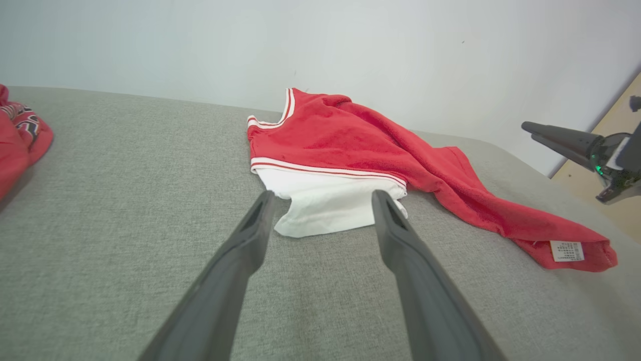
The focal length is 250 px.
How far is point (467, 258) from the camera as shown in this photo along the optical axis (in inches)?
8.75

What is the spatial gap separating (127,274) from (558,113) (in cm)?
127.4

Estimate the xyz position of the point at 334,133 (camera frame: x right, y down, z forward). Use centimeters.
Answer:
(1.9, -4.7, 29.1)

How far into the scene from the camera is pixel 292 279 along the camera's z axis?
162 mm

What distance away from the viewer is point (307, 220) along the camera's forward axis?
191mm

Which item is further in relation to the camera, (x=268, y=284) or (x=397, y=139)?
(x=397, y=139)

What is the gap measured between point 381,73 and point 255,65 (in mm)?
299

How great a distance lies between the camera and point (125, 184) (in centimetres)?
18.7

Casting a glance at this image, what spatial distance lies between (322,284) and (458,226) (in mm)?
167

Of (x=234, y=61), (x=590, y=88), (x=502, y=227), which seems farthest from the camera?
(x=590, y=88)

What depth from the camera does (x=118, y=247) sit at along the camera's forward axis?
148 millimetres

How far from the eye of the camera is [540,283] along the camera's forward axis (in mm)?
225

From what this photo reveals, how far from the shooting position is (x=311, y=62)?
0.541 metres

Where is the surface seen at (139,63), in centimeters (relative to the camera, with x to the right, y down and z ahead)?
(-33.4, -20.4, 45.0)

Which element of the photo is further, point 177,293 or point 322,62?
point 322,62

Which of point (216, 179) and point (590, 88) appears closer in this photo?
point (216, 179)

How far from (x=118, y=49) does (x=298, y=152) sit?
1.382 ft

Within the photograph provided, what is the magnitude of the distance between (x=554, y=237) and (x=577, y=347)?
0.091m

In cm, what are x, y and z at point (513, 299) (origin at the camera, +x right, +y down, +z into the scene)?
(16.5, 10.7, 20.2)

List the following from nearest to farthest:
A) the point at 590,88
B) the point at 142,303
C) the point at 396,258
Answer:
1. the point at 396,258
2. the point at 142,303
3. the point at 590,88

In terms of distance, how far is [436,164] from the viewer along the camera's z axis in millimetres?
292

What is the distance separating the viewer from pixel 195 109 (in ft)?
1.097

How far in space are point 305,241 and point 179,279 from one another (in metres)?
0.085
